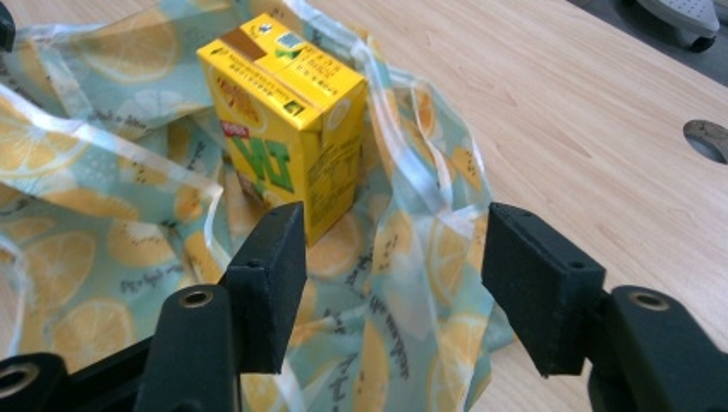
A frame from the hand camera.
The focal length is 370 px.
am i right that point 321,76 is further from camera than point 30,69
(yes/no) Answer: no
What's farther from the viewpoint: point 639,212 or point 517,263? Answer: It's point 639,212.
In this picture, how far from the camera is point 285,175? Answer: About 0.178 m.
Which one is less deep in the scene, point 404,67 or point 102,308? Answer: Pretty sure it's point 102,308.
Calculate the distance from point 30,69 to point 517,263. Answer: Somewhere around 0.244 m.
